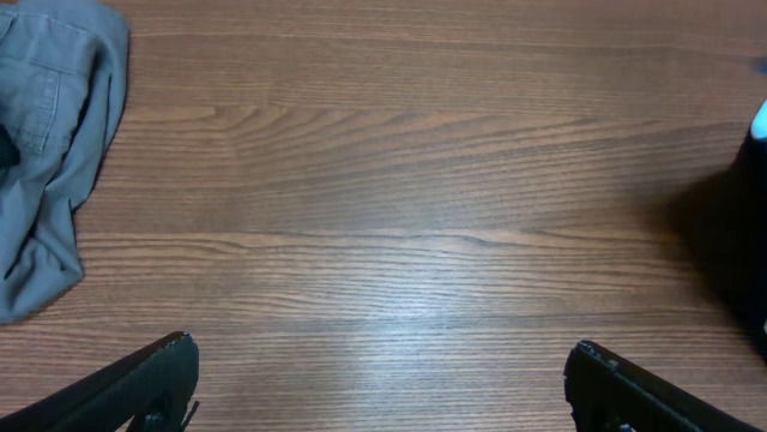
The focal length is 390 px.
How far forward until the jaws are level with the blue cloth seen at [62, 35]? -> Roughly 10.3 inches
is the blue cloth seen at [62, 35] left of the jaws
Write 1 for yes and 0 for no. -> 1
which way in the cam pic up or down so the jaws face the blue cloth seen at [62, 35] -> Up
